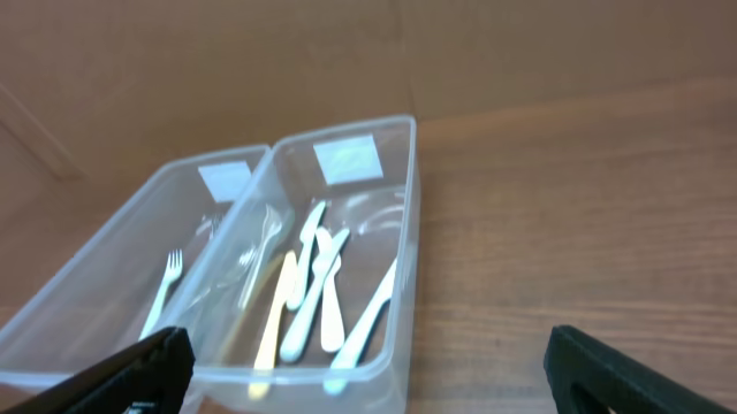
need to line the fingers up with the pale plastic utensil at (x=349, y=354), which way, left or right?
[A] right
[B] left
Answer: B
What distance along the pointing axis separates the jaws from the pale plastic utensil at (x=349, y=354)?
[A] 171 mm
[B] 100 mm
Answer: A
